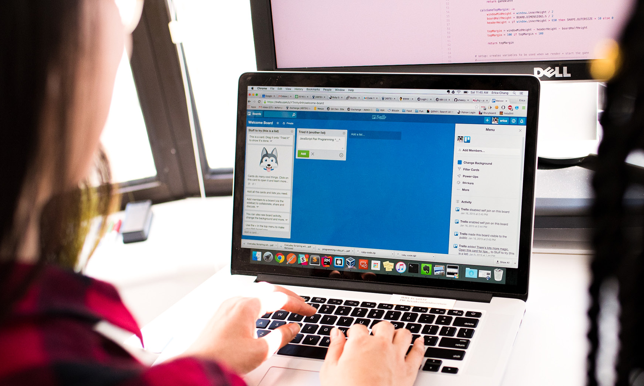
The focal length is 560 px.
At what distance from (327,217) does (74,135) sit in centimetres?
42

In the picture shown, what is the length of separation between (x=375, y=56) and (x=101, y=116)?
1.87 feet

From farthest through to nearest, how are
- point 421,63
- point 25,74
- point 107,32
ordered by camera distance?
point 421,63 → point 107,32 → point 25,74

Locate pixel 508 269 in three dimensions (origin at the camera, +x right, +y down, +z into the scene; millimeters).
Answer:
(229, 94, 695)

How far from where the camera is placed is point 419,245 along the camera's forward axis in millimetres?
726

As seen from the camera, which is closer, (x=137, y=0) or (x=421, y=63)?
(x=137, y=0)

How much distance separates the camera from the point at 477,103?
2.32ft

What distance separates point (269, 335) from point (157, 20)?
2.74 feet

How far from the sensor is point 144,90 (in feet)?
4.03

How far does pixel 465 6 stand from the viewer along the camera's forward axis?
0.84 metres

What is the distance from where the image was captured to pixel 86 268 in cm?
93

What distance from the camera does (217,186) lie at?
4.22 feet

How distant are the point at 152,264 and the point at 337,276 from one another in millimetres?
385

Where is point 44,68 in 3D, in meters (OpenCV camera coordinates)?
(-0.16, -0.07, 0.32)

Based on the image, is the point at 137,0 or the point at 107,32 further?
the point at 137,0

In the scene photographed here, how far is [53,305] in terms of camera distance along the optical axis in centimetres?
35

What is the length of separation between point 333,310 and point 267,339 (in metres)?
0.12

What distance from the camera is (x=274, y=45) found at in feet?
3.04

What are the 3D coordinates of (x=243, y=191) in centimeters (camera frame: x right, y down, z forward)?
(-11, 0, 79)

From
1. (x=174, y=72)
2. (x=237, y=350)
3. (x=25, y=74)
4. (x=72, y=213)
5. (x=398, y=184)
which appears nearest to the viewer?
(x=25, y=74)

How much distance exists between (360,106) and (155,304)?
1.39 feet

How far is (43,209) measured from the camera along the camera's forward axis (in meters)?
0.46
